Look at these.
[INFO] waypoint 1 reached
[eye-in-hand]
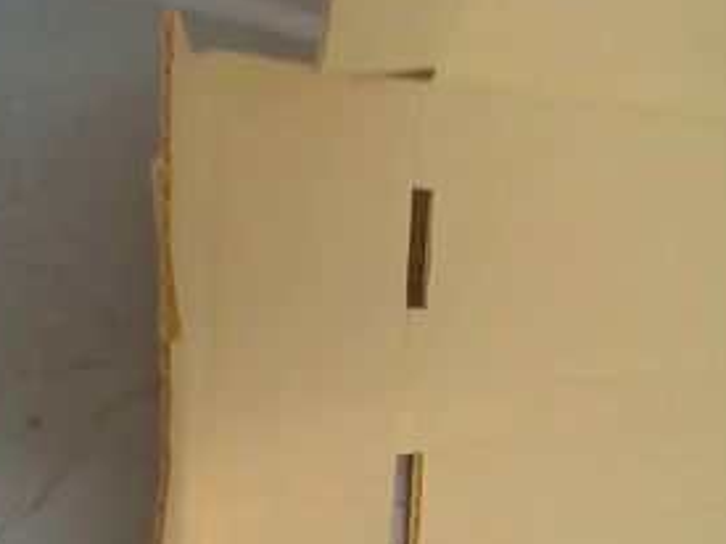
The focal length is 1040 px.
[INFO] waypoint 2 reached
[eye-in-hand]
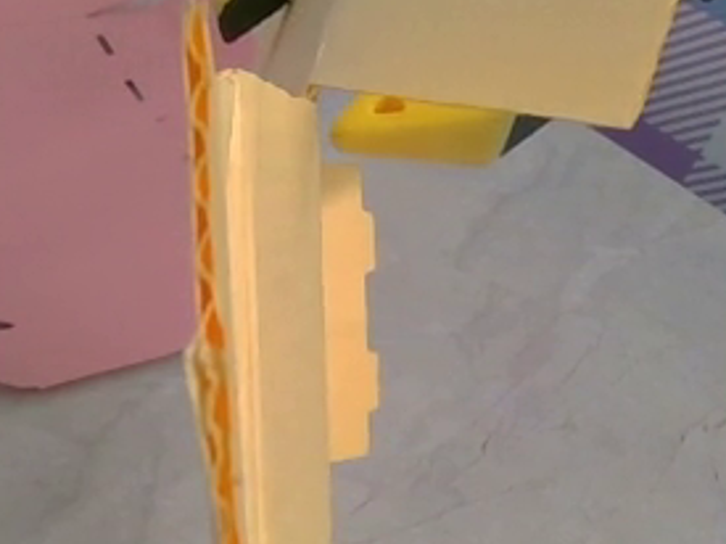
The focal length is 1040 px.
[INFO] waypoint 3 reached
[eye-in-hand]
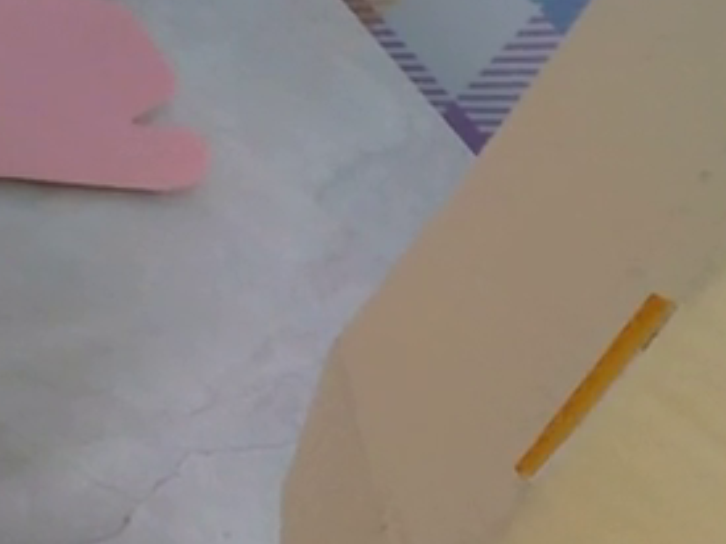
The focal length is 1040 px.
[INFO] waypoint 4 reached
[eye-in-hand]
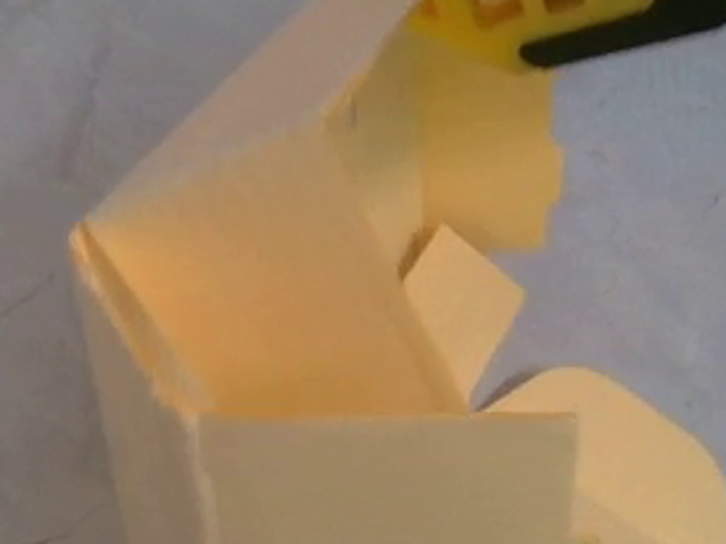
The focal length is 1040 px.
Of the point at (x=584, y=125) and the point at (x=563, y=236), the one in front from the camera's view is the point at (x=563, y=236).
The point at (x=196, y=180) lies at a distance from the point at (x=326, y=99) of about 2 centimetres.
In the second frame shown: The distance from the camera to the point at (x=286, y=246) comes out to 9 centimetres.
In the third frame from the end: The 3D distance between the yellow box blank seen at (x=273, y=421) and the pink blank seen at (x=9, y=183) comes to 51 centimetres.
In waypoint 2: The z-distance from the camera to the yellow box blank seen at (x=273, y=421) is 9 centimetres.
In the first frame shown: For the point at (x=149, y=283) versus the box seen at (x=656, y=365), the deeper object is the box seen at (x=656, y=365).
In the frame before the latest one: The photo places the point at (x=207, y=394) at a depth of 39 centimetres.
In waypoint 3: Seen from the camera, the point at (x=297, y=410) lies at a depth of 42 centimetres.
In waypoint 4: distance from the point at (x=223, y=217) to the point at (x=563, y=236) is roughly 28 centimetres
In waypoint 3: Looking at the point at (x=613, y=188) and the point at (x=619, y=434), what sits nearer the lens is the point at (x=619, y=434).
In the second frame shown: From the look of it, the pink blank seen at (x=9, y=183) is 55 centimetres from the camera.
